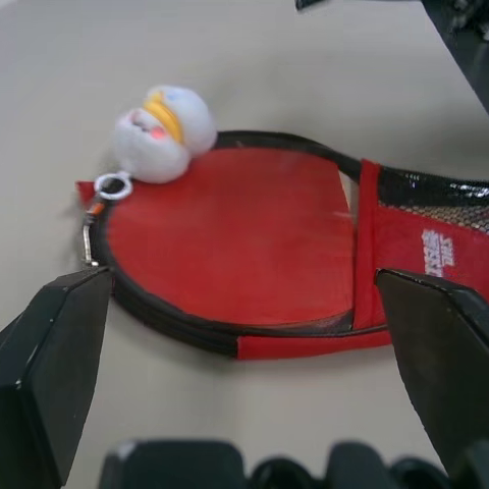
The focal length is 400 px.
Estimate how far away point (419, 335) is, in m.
0.08
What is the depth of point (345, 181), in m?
0.26
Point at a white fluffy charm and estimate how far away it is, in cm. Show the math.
Position in the image: (159, 137)
Endpoints: (99, 193), (202, 100)
Apparent size = √((202 - 99)² + (193 - 100)²) = 139 px
Actual size ≈ 9.1 cm
Distance from the camera = focal length · actual size / apparent size = 400 · 9.1 / 139 = 26.2 cm
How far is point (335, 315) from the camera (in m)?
0.18
